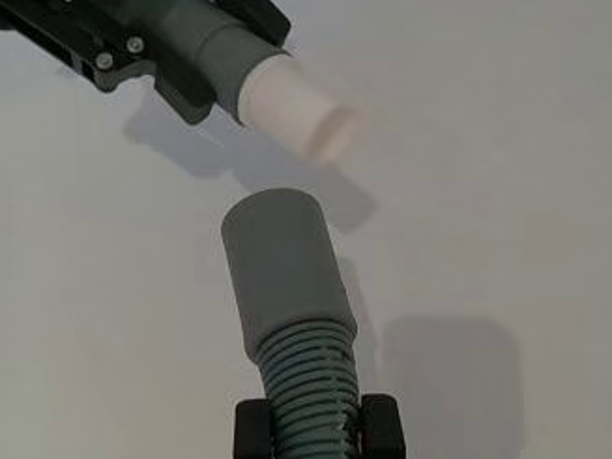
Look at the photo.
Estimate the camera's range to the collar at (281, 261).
17 centimeters
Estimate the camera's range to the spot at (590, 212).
33 centimeters
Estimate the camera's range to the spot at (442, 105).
39 centimeters
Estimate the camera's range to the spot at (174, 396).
28 centimeters
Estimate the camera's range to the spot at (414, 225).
34 centimeters
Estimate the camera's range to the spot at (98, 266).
32 centimeters
